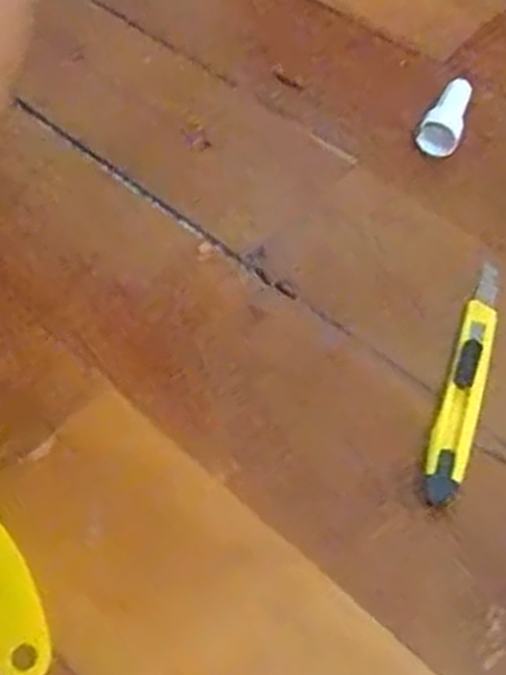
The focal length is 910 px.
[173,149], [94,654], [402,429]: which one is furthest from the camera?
[173,149]

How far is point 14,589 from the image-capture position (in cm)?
36.6

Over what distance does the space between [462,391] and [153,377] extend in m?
0.137

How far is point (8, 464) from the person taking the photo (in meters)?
0.396

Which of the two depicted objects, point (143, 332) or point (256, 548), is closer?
point (256, 548)

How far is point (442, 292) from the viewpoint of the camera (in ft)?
1.407

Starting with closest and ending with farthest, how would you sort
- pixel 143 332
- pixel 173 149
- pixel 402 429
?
pixel 402 429 < pixel 143 332 < pixel 173 149

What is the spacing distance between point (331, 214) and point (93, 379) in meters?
0.148

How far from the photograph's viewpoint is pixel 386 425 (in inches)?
15.45

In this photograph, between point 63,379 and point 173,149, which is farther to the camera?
point 173,149

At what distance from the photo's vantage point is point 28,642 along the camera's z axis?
353 mm

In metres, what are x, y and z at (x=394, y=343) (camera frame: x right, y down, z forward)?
(0.065, 0.003, 0.417)

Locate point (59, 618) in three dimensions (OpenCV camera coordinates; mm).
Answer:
(-74, 108, 361)

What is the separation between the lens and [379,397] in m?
0.401

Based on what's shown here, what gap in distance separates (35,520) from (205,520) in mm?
70

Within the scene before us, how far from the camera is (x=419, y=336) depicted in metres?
0.420

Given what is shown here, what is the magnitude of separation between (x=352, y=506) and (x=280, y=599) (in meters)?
0.047

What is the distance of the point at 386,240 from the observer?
454 mm

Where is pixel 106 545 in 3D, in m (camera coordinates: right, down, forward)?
(-0.059, 0.083, 0.374)

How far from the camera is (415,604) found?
1.158ft

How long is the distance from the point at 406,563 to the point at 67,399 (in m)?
0.163

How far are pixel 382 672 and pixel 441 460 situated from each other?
0.277 feet
